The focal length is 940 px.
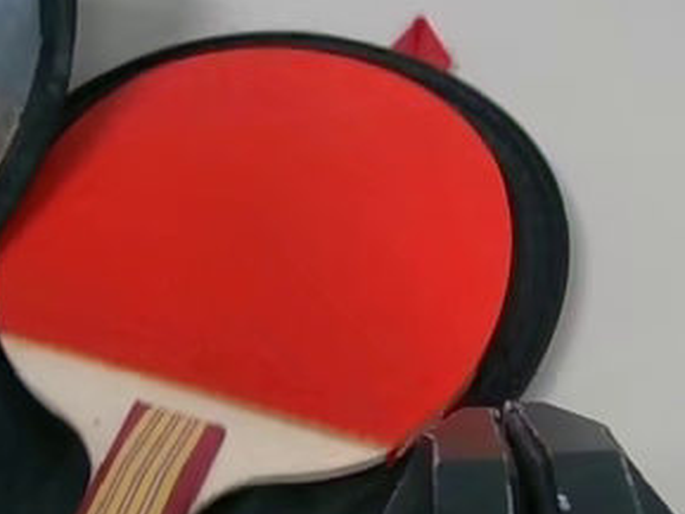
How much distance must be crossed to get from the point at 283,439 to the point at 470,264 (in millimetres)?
71

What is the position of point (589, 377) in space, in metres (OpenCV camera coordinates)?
(0.063, 0.031, 0.236)

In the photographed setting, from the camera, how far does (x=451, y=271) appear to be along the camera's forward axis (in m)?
0.250

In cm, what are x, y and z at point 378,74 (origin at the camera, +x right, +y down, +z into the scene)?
(1.1, -5.5, 29.0)

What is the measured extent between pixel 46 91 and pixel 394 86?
0.328 ft

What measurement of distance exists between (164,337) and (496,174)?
0.104 m

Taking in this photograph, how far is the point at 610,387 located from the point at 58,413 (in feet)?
0.452

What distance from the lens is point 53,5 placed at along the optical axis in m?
0.268

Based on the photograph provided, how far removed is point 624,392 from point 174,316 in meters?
0.117

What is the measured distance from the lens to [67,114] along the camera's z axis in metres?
0.279

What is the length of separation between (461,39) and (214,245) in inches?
4.44

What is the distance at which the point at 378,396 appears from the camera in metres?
0.227

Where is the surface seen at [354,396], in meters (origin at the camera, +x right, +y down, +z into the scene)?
(0.003, 0.034, 0.227)

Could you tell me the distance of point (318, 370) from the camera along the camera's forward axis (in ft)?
0.760

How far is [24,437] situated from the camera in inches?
8.93

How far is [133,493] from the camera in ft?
0.697

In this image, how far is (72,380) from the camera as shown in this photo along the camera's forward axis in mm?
230

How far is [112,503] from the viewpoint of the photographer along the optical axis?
0.211 metres
